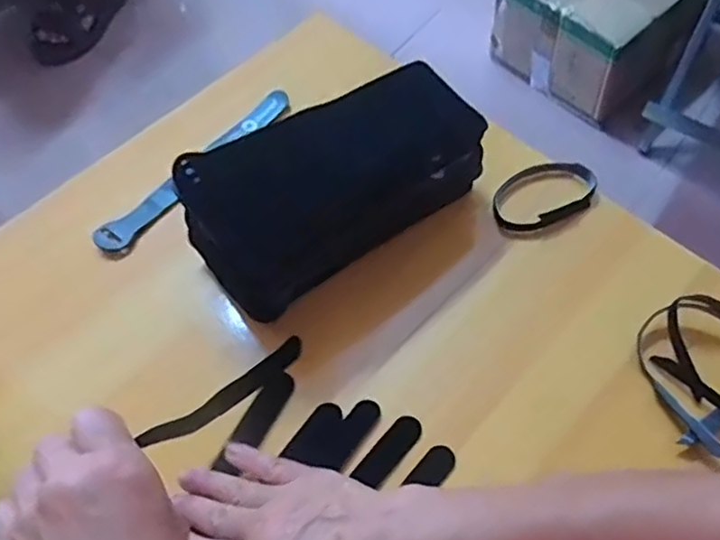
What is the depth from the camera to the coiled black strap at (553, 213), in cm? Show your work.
Edge pixels: (493, 216), (594, 174)
Physical size across the view ~ 8.6 cm
Size in pixels = sqrt((594 - 493)**2 + (216 - 174)**2) = 109 px
Focal length ~ 620 px
Distance = focal length * physical size / size in pixels = 620 * 8.6 / 109 = 48.9 cm
